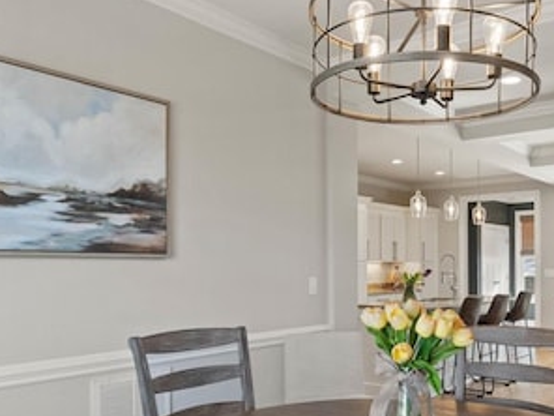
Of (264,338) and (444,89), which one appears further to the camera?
(264,338)

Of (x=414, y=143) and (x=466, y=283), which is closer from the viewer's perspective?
(x=414, y=143)

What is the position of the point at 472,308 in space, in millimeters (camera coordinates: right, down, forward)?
(1858, 951, 5483)

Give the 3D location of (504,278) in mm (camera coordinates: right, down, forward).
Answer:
(3926, 1206, 9916)

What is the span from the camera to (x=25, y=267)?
2592mm

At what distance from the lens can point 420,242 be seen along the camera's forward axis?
29.2ft

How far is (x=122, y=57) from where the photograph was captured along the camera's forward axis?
2.99m

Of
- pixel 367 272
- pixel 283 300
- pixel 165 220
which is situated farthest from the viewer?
pixel 367 272

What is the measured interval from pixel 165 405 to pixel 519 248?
8.86 m

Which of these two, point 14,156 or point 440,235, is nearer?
point 14,156

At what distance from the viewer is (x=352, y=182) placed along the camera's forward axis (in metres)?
4.12

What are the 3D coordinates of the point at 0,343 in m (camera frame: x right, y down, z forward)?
(-1.04, 0.53, 2.50)

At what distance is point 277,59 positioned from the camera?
3729mm

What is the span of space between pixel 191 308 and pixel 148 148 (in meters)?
0.81

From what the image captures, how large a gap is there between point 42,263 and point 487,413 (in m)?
1.86

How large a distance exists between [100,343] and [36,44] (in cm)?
127

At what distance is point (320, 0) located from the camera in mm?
3078

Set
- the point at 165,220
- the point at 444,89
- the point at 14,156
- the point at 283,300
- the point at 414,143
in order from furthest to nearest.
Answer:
the point at 414,143
the point at 283,300
the point at 165,220
the point at 14,156
the point at 444,89

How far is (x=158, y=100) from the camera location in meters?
3.07

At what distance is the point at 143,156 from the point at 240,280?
2.82ft

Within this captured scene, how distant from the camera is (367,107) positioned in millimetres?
4230

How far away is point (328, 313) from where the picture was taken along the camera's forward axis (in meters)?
3.88

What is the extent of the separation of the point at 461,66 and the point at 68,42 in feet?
6.23
